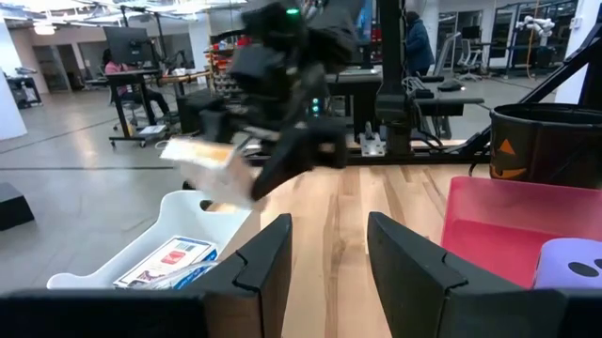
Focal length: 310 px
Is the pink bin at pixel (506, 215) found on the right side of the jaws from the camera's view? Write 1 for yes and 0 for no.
1

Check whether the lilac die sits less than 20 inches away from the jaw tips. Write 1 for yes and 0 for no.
1

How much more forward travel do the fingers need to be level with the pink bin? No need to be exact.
roughly 11 inches

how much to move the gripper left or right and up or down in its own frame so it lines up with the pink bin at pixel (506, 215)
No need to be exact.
right by 11 inches; down by 6 inches

